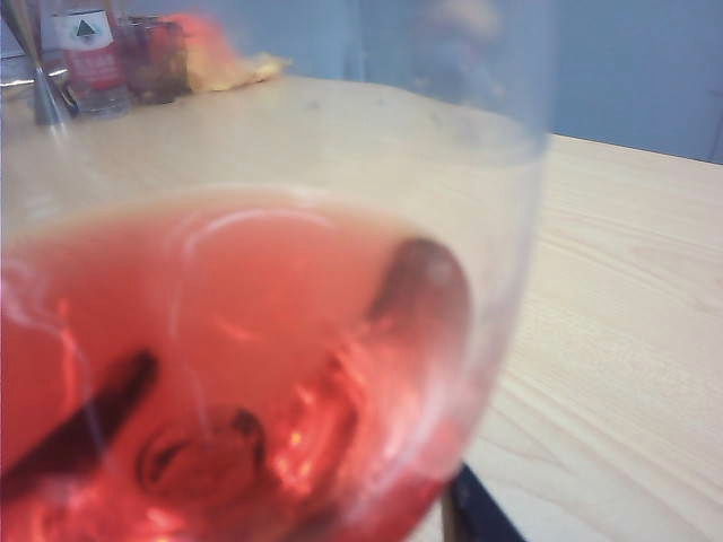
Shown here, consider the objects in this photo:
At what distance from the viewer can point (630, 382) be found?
0.727 feet

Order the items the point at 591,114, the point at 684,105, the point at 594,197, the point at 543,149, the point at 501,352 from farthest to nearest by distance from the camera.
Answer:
the point at 591,114 > the point at 684,105 > the point at 543,149 > the point at 594,197 > the point at 501,352

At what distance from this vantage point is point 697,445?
0.626ft

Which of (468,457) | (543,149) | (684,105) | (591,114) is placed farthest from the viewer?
(591,114)

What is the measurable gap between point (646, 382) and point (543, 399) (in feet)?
0.151

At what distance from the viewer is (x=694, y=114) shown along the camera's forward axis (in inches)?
56.94

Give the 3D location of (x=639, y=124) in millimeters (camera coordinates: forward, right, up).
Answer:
(1562, 823, 438)

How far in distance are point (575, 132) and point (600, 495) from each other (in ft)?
5.706

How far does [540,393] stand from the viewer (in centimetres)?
21.9

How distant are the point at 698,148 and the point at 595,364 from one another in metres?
1.547

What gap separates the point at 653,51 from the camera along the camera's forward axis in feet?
4.777

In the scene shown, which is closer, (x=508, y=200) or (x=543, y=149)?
(x=508, y=200)

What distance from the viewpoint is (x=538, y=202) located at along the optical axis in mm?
389

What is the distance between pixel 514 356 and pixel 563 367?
21 mm

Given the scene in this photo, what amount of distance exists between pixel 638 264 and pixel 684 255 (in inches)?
1.22

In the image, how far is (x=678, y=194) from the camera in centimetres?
38.4

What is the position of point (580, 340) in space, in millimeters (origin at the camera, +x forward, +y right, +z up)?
(247, 102, -34)

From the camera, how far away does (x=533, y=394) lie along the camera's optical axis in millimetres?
219

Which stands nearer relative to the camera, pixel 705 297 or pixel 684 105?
pixel 705 297

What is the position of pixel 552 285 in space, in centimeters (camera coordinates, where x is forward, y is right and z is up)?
(29.0, 10.4, -0.9)

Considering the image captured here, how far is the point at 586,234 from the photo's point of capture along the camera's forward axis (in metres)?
0.340

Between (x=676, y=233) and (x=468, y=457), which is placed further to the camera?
(x=676, y=233)

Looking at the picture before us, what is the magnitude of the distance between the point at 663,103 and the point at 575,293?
4.930 feet
